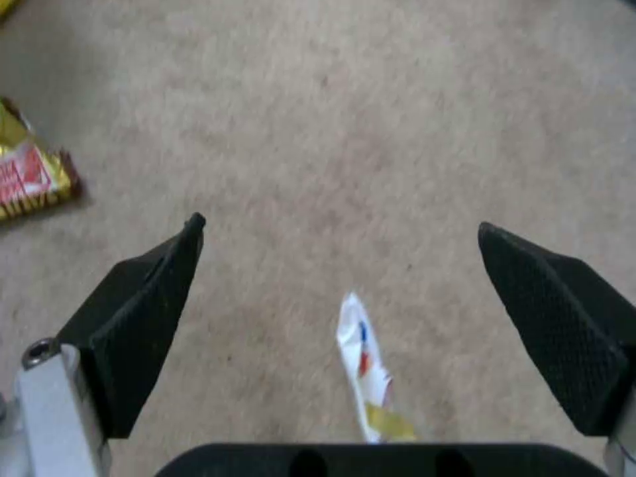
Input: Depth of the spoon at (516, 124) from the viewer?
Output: No spoon in view.
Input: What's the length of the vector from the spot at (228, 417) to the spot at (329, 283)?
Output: 9.6 cm.
